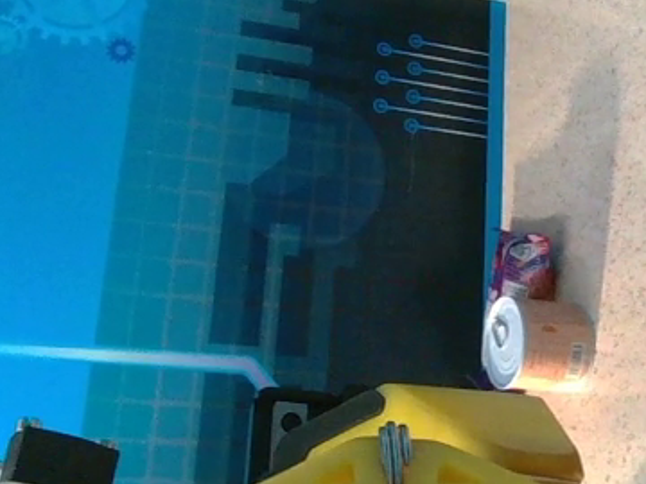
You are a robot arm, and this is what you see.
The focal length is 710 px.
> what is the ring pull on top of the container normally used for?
opening the lid
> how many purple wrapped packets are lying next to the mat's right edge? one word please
one
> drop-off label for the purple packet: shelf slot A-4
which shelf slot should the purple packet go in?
the purple packet should go in shelf slot A-4.
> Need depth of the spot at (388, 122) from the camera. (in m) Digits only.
0.826
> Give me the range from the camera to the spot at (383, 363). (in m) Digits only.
0.772
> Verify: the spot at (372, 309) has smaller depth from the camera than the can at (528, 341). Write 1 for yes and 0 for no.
0
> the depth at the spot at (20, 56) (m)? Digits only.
0.772
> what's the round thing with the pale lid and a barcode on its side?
a small can
